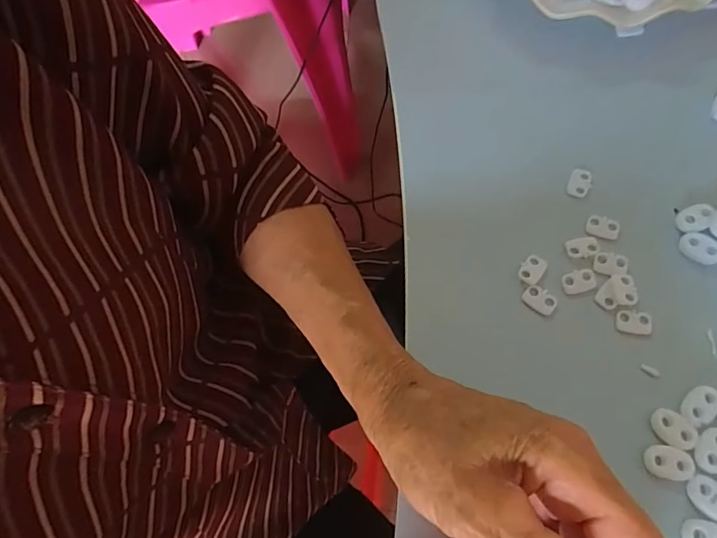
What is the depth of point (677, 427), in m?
0.230
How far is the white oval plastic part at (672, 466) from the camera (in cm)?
22.7
